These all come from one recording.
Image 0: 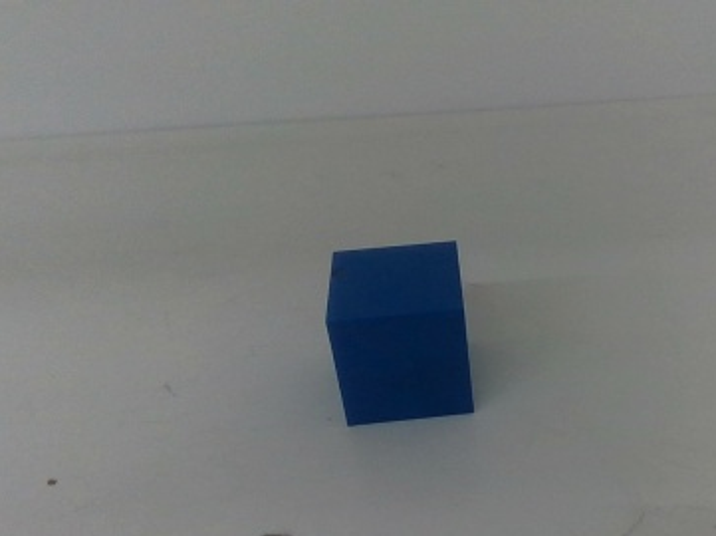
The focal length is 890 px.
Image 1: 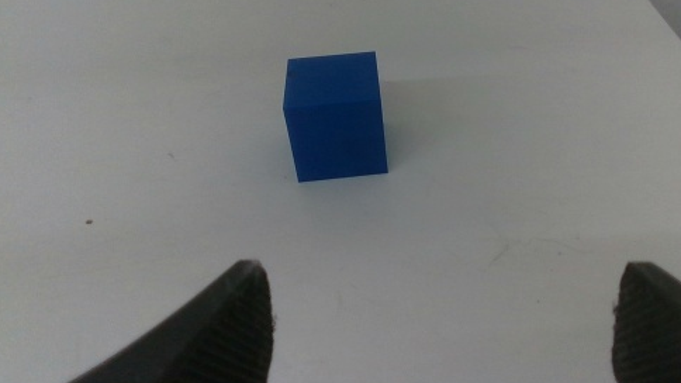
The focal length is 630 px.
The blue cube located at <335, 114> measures 0.050 metres across.
